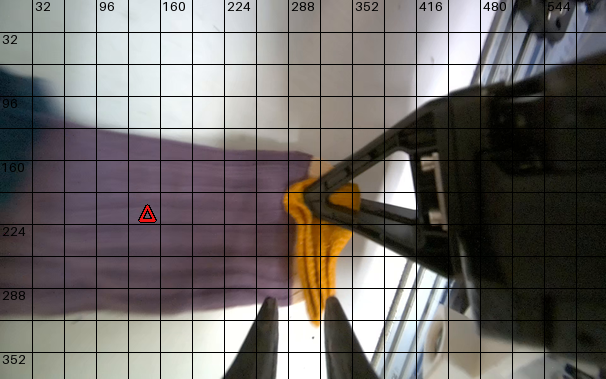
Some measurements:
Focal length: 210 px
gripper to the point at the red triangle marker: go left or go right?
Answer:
Left.
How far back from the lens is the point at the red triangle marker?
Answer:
Roughly 10.3 centimeters.
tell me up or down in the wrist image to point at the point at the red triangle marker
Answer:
Up.
